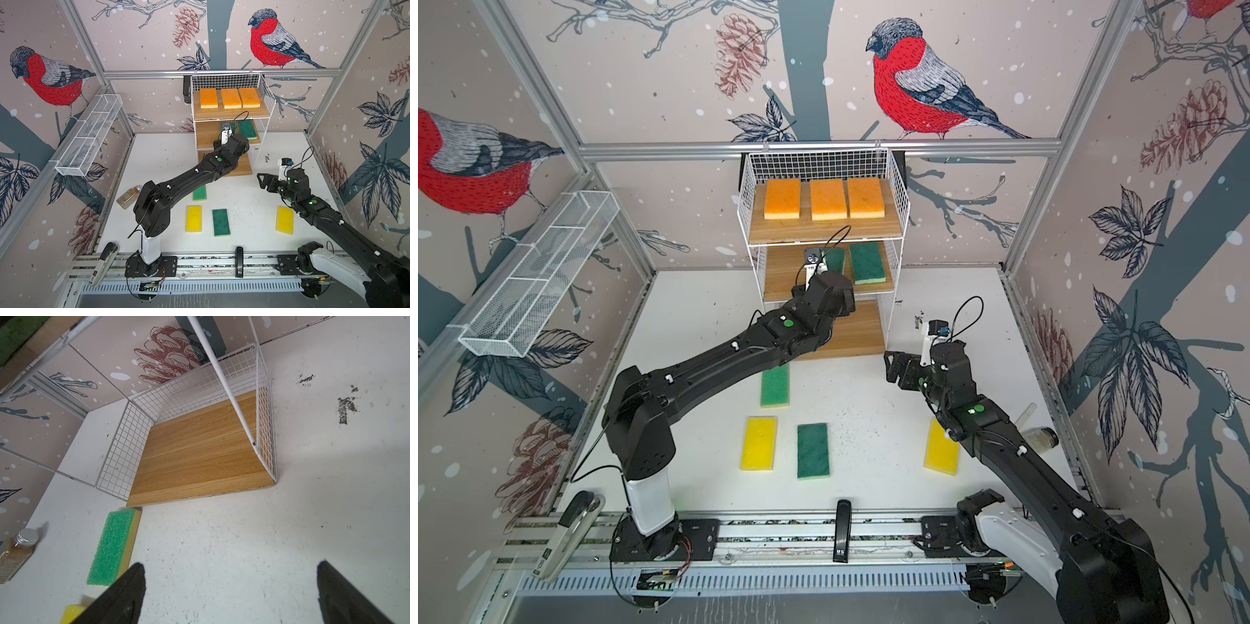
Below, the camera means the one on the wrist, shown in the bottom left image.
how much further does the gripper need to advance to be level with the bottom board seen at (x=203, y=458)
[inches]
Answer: The bottom board seen at (x=203, y=458): 9.7 inches.
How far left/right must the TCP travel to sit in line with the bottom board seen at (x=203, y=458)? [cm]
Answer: 4.4 centimetres to the left, approximately.
